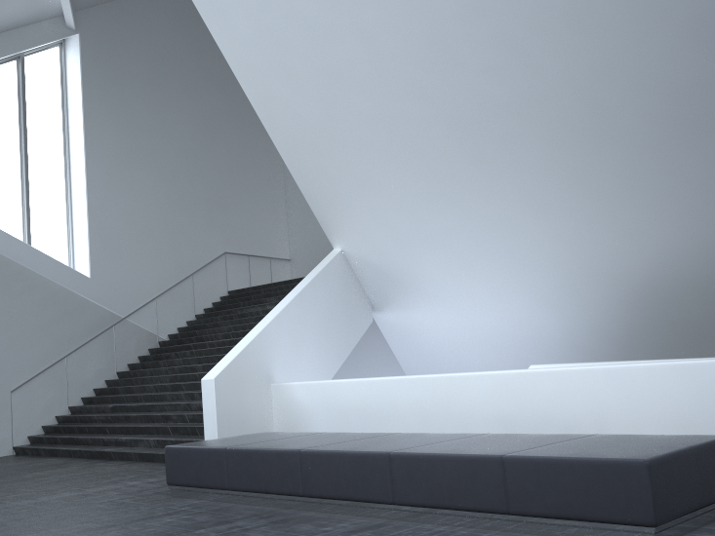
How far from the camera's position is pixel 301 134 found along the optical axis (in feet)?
50.0

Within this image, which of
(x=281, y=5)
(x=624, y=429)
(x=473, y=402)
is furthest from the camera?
(x=281, y=5)

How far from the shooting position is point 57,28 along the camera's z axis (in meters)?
19.7

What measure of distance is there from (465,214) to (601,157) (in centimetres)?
331

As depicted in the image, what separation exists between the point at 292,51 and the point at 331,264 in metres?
5.33

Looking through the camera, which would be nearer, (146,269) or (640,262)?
(640,262)

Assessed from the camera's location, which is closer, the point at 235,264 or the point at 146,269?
the point at 146,269

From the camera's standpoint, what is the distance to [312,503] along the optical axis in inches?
317

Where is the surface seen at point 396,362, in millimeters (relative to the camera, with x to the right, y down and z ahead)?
(1073, 2603, 24039)

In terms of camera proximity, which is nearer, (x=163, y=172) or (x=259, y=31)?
(x=259, y=31)

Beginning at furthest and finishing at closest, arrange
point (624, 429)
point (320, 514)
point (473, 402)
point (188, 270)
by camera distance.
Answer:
point (188, 270)
point (473, 402)
point (624, 429)
point (320, 514)

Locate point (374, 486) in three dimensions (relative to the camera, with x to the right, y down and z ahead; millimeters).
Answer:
(141, 1886, 7484)

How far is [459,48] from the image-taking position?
37.2 feet

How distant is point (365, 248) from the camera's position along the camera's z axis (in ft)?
57.7

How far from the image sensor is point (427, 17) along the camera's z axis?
36.6 feet

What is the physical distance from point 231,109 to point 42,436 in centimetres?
1181

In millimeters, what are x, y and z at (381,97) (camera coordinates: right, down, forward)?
(367, -2583, 13118)

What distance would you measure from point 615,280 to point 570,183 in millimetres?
2174

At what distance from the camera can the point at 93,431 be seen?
1647cm

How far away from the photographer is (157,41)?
22790 mm

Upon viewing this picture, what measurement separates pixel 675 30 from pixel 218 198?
54.7 ft

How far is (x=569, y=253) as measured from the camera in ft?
45.3

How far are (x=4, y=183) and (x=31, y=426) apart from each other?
208 inches
